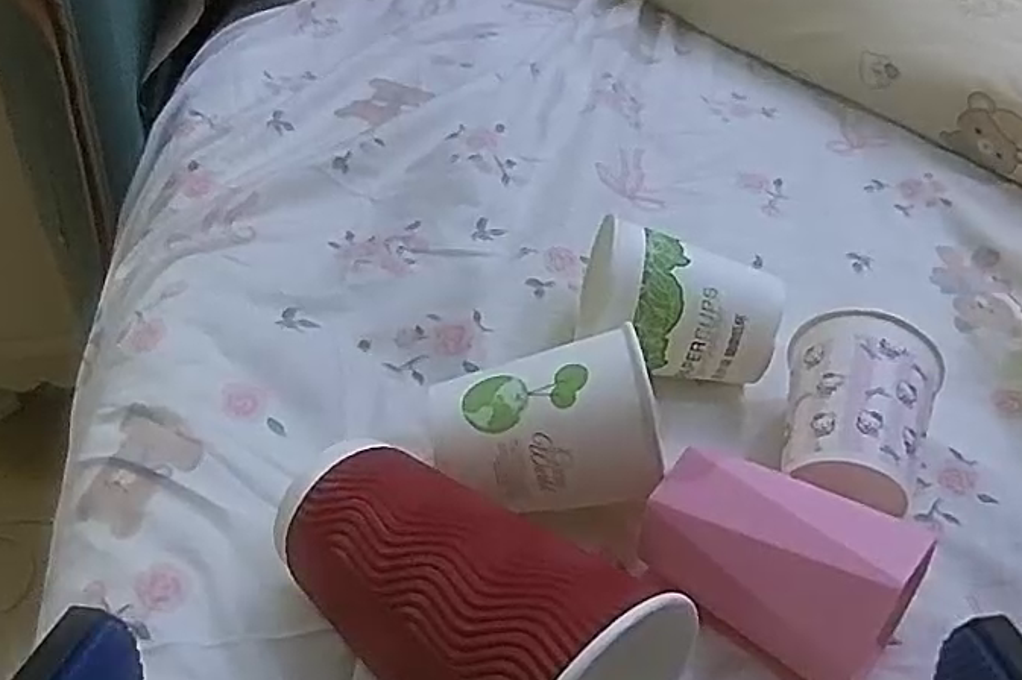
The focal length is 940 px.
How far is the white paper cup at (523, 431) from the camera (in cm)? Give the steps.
Actual span ≈ 8.3 cm
Opposite edges: (428, 446), (656, 411)
Span in pixels = √((656 − 428)² + (446 − 411)²) = 231 px
Distance = focal length × actual span / span in pixels = 940 × 8.3 / 231 = 33.8 cm
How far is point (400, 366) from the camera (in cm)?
42.6
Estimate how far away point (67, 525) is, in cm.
34.8
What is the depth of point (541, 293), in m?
0.458
